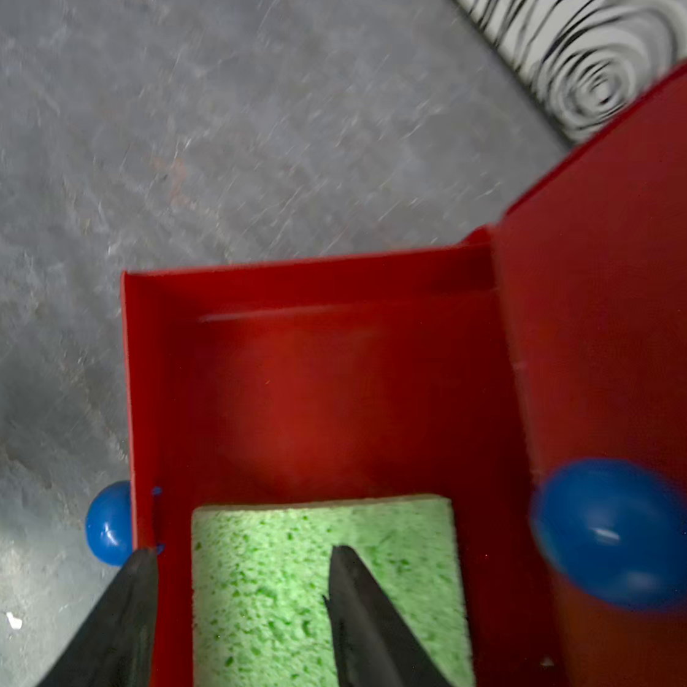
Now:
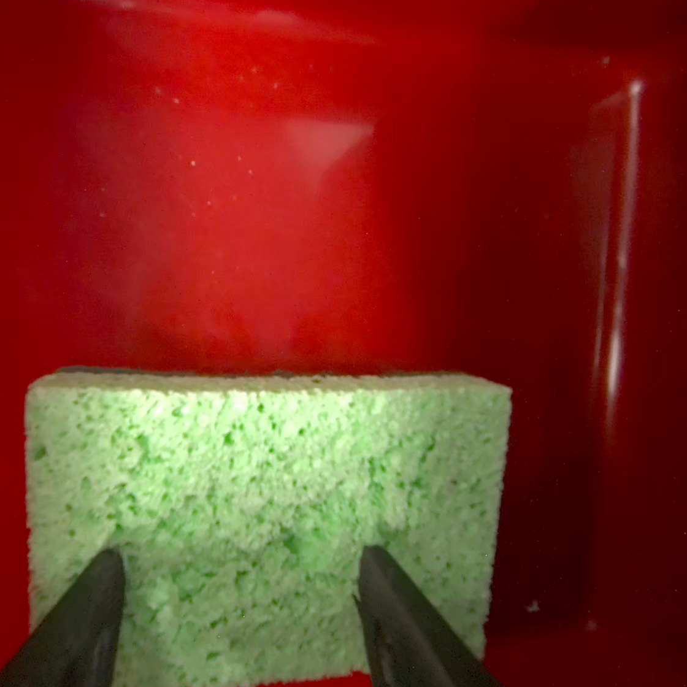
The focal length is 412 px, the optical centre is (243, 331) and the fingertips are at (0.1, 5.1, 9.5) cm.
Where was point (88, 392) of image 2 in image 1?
[219, 513]
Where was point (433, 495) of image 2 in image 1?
[415, 569]
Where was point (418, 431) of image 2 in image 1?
[396, 528]
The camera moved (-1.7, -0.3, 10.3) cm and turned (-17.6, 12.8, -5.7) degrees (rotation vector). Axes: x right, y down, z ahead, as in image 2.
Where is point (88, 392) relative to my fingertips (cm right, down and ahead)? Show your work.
Match in image 1: (219, 513)
Lens distortion: small, but non-square pixels can throw off triangulation
Depth ≈ 8.2 cm
Right of the camera = (x − centre x) × depth ÷ focal length = (88 − 243) × 8.2 ÷ 412 = -3.1 cm
Down from the camera = (y − centre y) × depth ÷ focal length = (392 − 331) × 8.2 ÷ 412 = 1.2 cm
From the fingertips = (right, down, depth) − fingertips = (-3.1, 1.2, 8.2) − (0.1, 5.1, 9.5) = (-3.2, -3.9, -1.3) cm
Between the fingers? no
